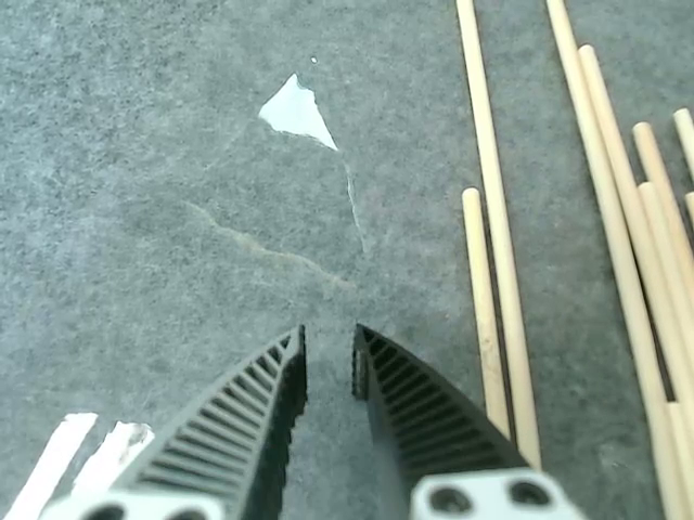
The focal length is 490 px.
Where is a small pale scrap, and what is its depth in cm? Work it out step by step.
Pixel: (295, 112)
Edge pixels: (275, 93), (334, 150)
Size in pixels = √((334 - 275)² + (150 - 93)²) = 82 px
Actual size ≈ 3.2 cm
Distance from the camera = focal length · actual size / size in pixels = 490 · 3.2 / 82 = 19.1 cm
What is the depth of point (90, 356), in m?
0.157
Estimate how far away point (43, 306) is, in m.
0.162
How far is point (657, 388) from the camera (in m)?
0.144
